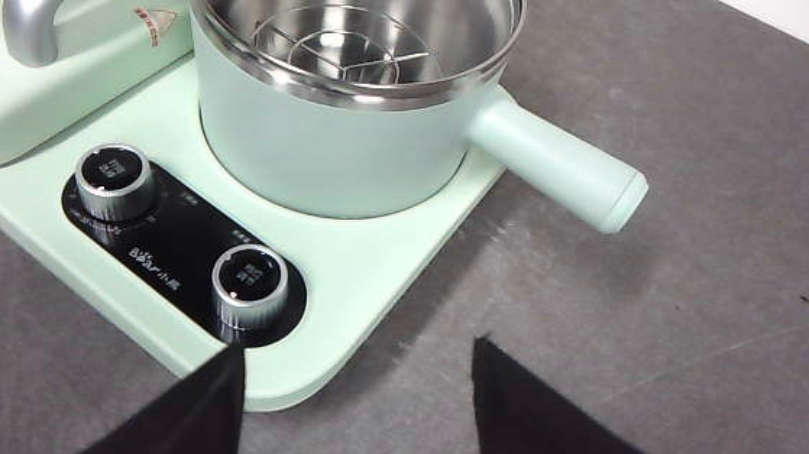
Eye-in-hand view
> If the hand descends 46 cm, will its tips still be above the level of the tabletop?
no
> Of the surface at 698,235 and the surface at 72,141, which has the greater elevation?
It's the surface at 72,141.
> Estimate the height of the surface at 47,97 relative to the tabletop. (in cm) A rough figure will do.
It's 8 cm up.
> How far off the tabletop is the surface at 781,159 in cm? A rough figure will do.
Its height is 0 cm.
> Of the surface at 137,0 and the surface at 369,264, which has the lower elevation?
It's the surface at 369,264.
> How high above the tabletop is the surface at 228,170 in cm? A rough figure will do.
It's 6 cm up.
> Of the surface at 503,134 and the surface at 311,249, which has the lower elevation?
It's the surface at 311,249.
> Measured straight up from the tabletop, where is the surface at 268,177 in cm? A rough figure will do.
It's 7 cm up.
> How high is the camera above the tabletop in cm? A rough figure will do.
The camera is at 32 cm.
